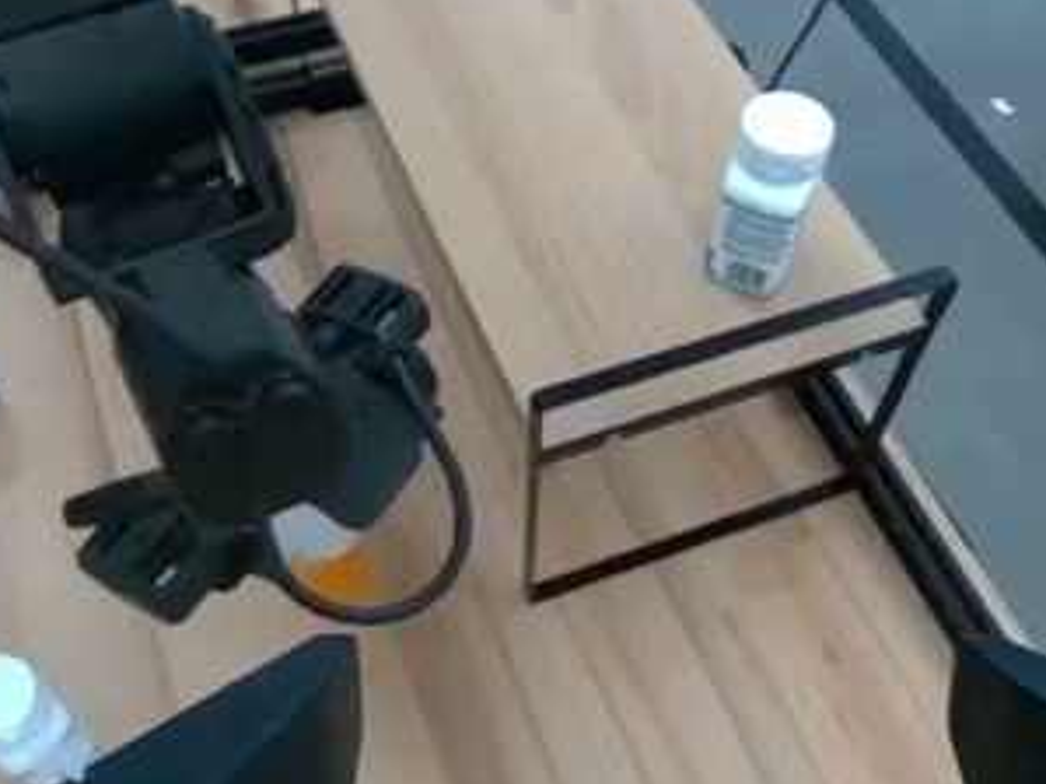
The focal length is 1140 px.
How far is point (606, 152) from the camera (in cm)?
58.1
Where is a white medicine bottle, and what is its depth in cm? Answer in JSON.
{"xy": [5, 715], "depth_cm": 47.6}
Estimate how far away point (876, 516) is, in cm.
64.8
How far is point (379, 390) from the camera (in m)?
0.444
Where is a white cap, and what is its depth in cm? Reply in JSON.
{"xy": [785, 145], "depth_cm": 46.9}
